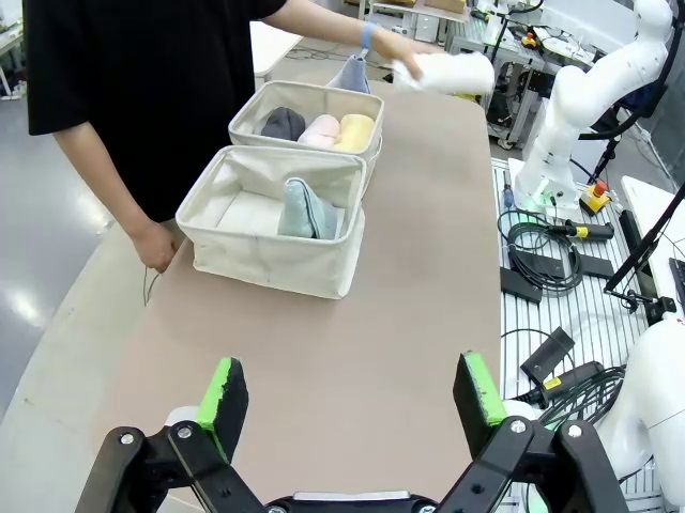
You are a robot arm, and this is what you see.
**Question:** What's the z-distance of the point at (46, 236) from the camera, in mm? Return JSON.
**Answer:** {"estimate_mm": 1811}

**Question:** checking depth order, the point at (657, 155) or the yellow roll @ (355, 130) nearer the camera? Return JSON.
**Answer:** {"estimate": "yellow roll @ (355, 130)"}

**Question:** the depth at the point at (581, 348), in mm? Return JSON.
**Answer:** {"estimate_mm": 752}

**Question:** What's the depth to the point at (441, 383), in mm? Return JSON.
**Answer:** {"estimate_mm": 555}

